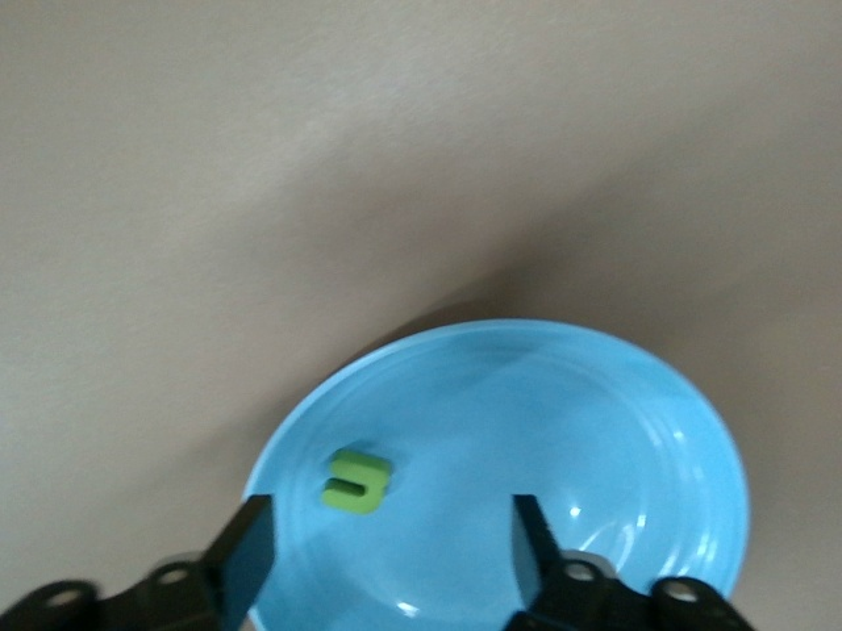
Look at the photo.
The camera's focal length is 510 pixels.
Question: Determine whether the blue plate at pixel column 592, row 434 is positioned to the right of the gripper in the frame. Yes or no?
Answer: Yes

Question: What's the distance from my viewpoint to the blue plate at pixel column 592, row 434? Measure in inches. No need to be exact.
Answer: I'd say 8 in.

